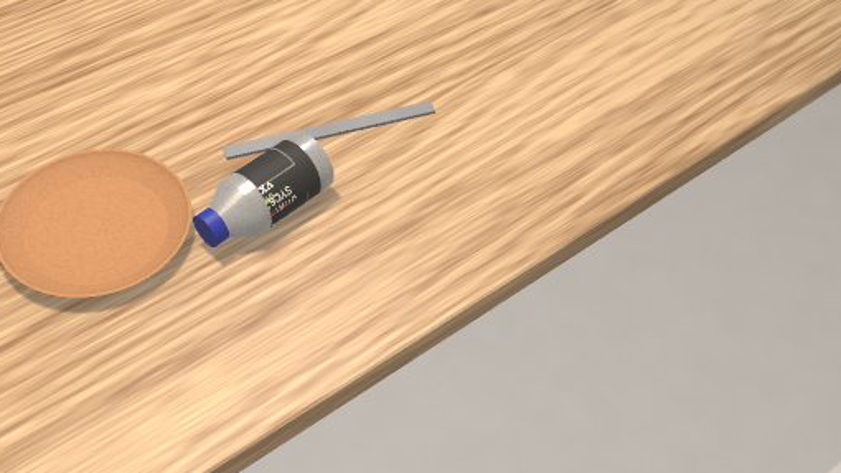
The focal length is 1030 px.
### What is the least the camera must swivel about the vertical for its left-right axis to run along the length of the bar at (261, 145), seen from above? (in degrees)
20°

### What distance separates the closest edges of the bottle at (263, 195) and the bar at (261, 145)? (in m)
0.03 m

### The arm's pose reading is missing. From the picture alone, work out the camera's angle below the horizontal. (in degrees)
51°

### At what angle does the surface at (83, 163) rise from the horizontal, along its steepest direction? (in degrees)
36°

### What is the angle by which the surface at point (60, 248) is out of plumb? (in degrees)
90°

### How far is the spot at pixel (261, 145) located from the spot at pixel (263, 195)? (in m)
0.11 m

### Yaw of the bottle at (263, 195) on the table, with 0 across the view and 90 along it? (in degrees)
46°

